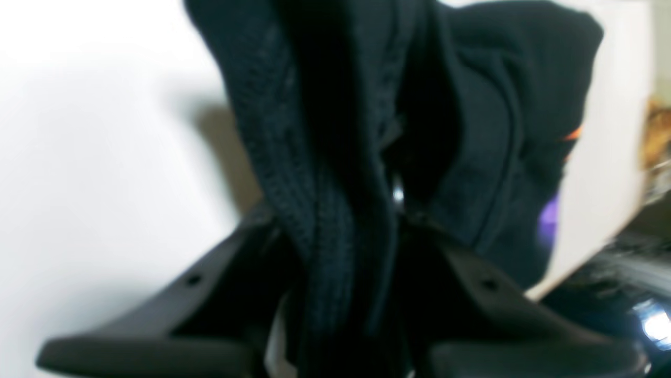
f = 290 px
how far is it the surface at column 85, row 27 to the bare white table at column 94, row 158
A: 1.4 inches
B: 2.9 inches
A: 1.4 inches
how far is it the surface at column 79, row 93 to the surface at column 24, row 132
A: 5.1 inches
B: 2.5 inches
C: 0.6 inches
D: 1.3 inches
C: 0.6 inches
how far is it the surface at column 142, row 136 to the surface at column 92, row 209
A: 1.0 inches
B: 2.2 inches
A: 1.0 inches
how far is it the surface at column 145, row 98 to the surface at column 29, row 163
A: 4.5 inches
B: 2.4 inches
C: 1.3 inches
C: 1.3 inches
depth of the bare white table at column 94, row 158
A: 1.7 inches
B: 0.9 inches
C: 0.5 inches
D: 3.1 inches
D: 3.1 inches
The surface at column 142, row 136 closer than 5.7 inches to the lens?
A: No
B: Yes
B: Yes
